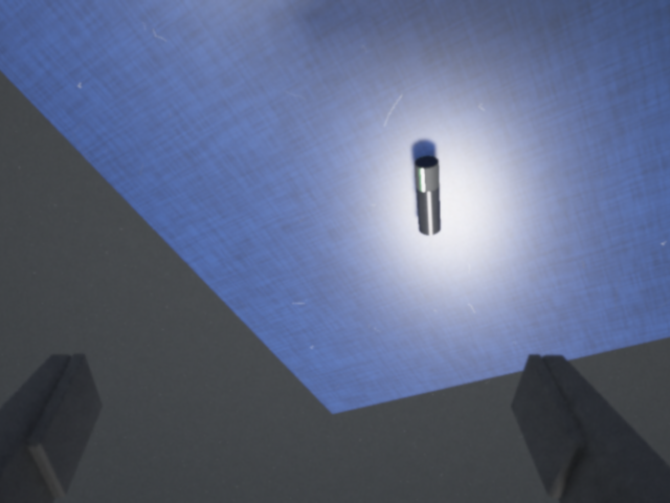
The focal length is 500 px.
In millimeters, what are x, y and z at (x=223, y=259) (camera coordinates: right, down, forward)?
(-82, 6, 363)

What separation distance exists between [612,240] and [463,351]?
142mm

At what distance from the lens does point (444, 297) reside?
37.5cm

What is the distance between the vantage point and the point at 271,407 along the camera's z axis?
2199mm

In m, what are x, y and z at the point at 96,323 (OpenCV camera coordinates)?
(-0.924, 0.278, 1.888)

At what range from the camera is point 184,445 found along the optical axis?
2.497 meters

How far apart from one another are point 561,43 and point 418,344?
0.243m

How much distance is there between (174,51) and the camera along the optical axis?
26.4 cm

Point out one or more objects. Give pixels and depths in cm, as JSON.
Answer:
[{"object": "battery", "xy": [428, 194], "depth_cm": 29.9}]

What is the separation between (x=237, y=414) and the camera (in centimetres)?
226.0

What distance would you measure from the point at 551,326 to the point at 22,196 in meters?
1.601

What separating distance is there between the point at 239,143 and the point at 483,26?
0.478ft

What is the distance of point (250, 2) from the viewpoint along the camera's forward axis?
24.6cm

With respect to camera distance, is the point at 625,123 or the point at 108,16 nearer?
the point at 108,16

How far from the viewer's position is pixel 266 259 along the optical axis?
36.0cm

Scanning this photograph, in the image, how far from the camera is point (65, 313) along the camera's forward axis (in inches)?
73.34

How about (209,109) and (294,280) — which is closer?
(209,109)
